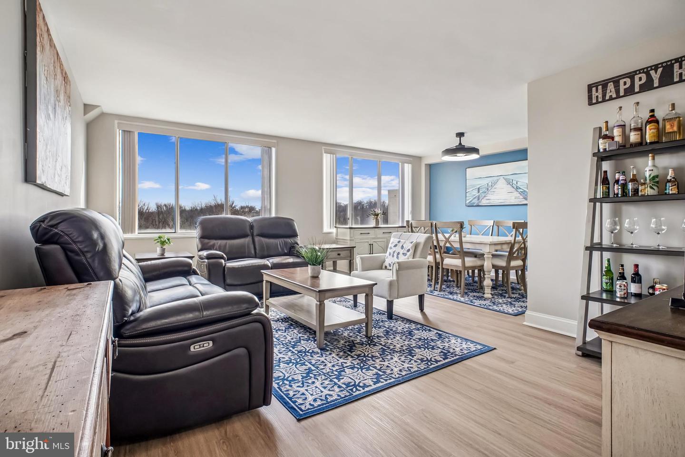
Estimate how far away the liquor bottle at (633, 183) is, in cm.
228.6
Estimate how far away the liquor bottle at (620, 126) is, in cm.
237.6
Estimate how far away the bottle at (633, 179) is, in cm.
228.6
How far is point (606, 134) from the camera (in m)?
2.38
